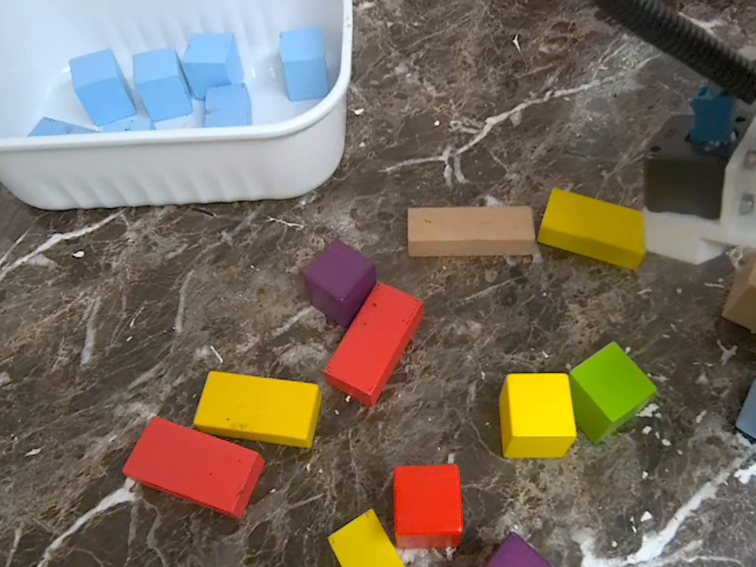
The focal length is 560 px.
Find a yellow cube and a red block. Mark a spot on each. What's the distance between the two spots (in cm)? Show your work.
Yellow cube: pixel (536, 395), depth ≈ 26.4 cm
Red block: pixel (188, 464), depth ≈ 27.0 cm
Offset in the image plane ≈ 17.0 cm
Depth offset = 27.0 - 26.4 = 0.6 cm
Distance = sqrt(offset in the image plane^2 + depth offset^2) = sqrt(17.0^2 + 0.6^2) = 17.0 cm
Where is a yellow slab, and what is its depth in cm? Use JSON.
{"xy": [370, 561], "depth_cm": 24.9}
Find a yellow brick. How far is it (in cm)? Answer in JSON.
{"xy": [586, 225], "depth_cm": 32.6}
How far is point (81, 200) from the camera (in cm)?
34.9
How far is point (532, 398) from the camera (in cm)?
26.3
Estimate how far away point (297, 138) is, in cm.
31.2
